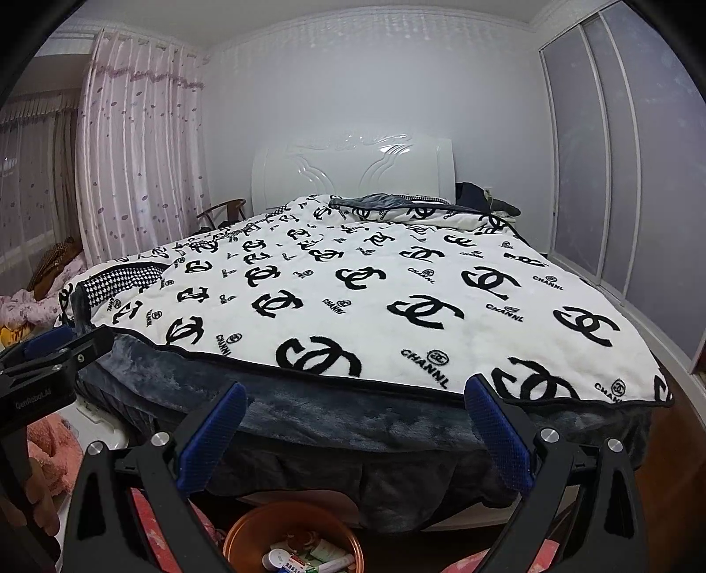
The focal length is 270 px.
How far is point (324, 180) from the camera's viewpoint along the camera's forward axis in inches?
83.46

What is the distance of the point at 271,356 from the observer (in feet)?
1.128

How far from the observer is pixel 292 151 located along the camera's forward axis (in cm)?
208.9

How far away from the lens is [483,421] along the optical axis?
9.2 cm

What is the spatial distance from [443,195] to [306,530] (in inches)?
88.38

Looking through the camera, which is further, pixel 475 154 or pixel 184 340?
pixel 475 154

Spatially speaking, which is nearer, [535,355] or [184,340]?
[535,355]

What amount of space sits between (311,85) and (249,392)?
262.9cm

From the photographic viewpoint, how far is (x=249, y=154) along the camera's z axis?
216.1 centimetres

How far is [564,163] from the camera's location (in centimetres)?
168.1

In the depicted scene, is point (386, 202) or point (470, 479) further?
point (386, 202)

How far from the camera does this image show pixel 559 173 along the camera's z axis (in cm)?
179.5

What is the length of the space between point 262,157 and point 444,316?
245.0 cm

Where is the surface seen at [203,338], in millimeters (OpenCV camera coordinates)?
(-250, 53, 393)

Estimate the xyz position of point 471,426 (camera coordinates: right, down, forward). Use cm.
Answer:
(11.7, 12.3, 23.9)

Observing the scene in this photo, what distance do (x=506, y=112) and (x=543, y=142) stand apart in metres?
0.465

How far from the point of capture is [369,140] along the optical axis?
2.001 m
